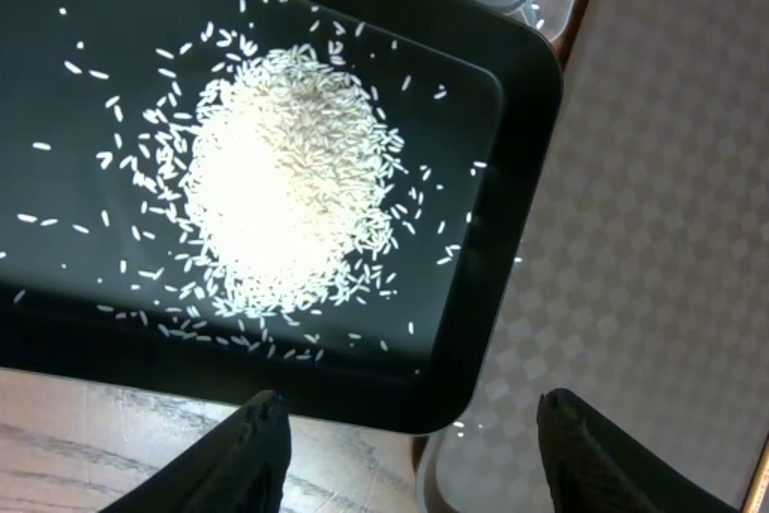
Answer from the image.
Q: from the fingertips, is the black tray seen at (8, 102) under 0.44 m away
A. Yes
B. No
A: A
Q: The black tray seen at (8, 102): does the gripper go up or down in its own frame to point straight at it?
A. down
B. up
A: B
